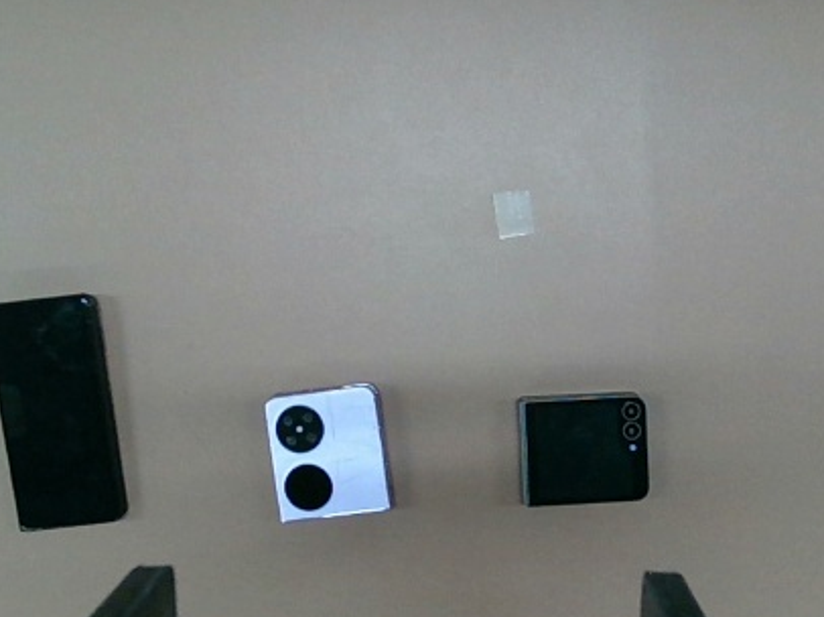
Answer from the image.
1. If a robot told to pick up whichever of the slab at [55, 410] or the lavender phone at [329, 453] is on the right grabbed the wrong one, which did it grab?
the slab
2. In a horizontally flipped copy of this photo, is the slab at [55, 410] to the left or right of the flip phone at [581, 449]?
right
3. Seen from the camera, would moving leftward make the gripper's sideways miss of the flip phone at [581, 449] worse?
yes
